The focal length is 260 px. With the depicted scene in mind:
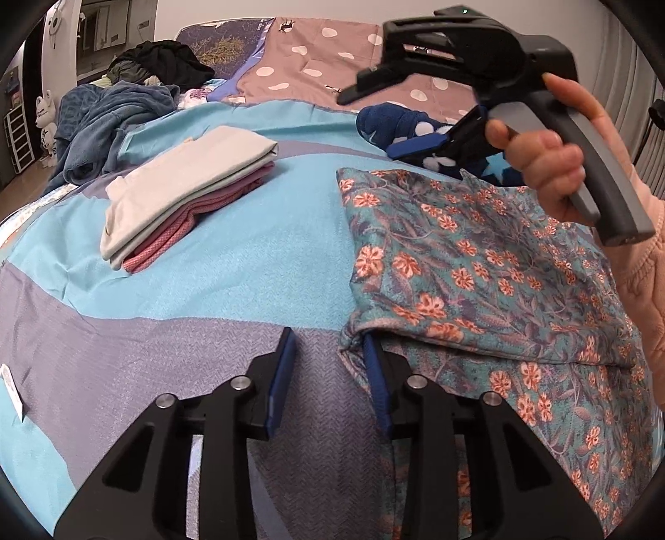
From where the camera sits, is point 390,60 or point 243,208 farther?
point 243,208

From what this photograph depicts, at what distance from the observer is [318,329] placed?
127 mm

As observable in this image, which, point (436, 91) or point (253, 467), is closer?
point (253, 467)

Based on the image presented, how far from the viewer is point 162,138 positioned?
1.551ft

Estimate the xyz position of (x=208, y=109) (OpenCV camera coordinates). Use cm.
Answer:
(-32.1, -42.7, 52.6)

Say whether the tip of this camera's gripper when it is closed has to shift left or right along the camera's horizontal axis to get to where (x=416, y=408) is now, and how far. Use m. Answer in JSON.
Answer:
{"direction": "right", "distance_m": 0.027}

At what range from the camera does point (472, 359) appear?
0.116 m

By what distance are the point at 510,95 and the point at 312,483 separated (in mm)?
218

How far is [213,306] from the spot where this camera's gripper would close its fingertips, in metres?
0.070

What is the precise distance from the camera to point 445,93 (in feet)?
2.512

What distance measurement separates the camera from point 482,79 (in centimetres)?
10.3

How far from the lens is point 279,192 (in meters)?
0.234

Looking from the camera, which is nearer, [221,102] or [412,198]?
[412,198]

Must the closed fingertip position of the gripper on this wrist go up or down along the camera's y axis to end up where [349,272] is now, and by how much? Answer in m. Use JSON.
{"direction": "up", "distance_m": 0.033}

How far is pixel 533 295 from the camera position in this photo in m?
0.157

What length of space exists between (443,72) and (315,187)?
15.5 cm

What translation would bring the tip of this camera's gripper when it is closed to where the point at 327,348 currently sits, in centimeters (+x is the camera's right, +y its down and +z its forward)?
(-0.1, 0.3, -1.1)

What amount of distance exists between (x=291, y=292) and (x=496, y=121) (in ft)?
0.566

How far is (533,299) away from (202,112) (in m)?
0.752

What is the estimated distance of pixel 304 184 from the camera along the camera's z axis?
241 millimetres

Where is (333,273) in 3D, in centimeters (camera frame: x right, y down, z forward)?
(0.3, 0.2, 15.3)

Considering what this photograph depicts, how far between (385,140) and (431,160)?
0.266ft

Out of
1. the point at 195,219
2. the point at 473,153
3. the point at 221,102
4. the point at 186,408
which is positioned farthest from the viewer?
the point at 221,102

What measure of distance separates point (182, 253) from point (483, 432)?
22.8cm

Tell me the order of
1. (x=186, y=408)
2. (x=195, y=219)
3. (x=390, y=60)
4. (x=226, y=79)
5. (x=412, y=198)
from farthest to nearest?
(x=226, y=79) → (x=195, y=219) → (x=412, y=198) → (x=390, y=60) → (x=186, y=408)

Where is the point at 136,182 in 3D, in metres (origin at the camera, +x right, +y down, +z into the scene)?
(-0.259, -0.117, 0.259)

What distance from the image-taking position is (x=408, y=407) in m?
0.067
